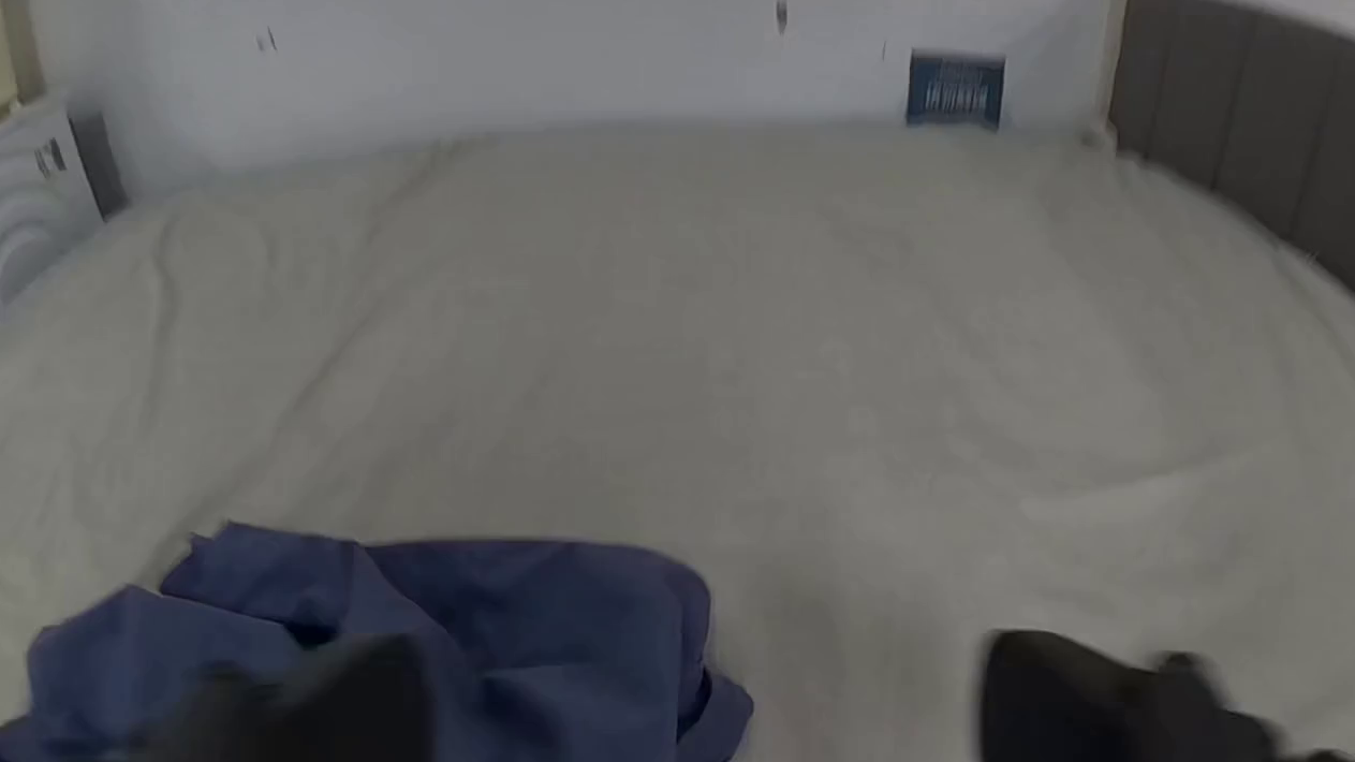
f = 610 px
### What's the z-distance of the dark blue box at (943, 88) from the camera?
94.2cm

